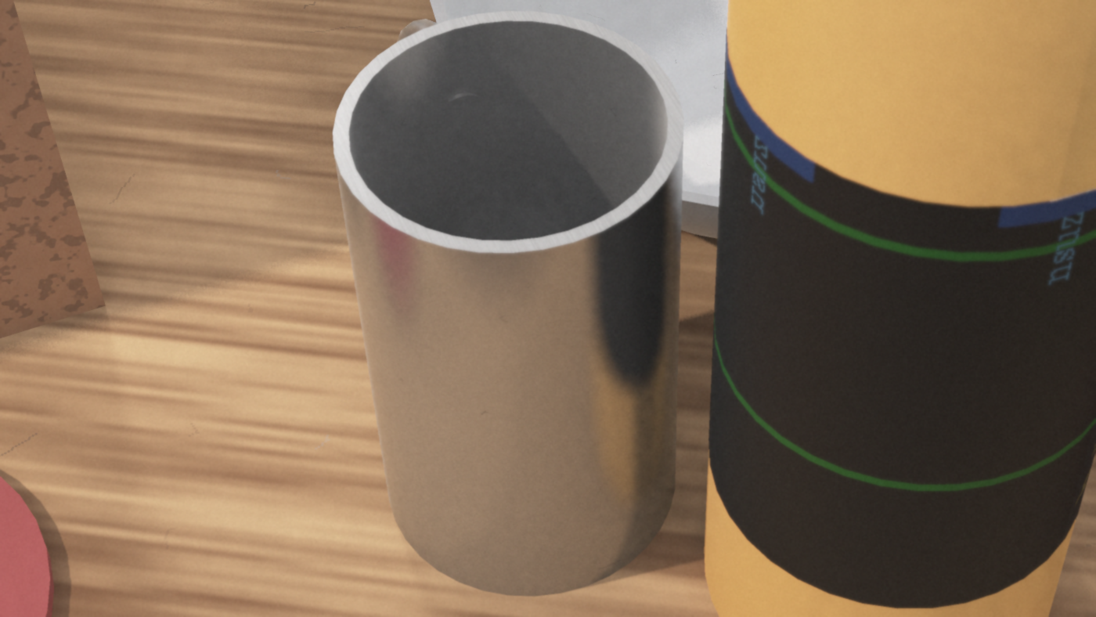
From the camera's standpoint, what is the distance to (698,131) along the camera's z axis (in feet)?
1.715

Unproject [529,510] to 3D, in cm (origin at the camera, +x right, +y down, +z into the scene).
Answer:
(-0.4, 4.2, 40.9)

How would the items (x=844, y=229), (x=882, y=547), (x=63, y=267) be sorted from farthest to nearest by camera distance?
(x=63, y=267) → (x=882, y=547) → (x=844, y=229)

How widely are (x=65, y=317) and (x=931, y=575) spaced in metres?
0.231

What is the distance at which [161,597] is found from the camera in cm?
43.6

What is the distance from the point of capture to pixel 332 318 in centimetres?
48.9

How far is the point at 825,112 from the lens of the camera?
297 millimetres

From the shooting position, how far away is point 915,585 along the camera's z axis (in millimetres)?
375

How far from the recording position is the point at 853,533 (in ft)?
1.203

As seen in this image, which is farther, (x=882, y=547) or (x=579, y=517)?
(x=579, y=517)

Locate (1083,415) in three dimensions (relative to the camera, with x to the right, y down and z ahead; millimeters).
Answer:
(95, 19, 352)

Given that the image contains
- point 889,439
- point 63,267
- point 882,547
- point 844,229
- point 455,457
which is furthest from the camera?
point 63,267

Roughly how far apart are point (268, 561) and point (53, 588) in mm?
48

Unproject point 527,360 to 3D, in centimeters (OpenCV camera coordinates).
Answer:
(-0.4, 1.0, 37.3)

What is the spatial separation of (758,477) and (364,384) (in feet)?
0.429

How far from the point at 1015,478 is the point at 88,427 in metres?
0.224

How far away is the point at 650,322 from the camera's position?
1.262 ft

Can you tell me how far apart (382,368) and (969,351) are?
0.126 metres

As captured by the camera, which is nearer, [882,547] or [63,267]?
[882,547]

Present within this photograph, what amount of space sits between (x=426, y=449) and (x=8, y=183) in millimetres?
125

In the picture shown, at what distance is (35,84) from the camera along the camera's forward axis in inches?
17.27

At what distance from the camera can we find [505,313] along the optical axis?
363 millimetres
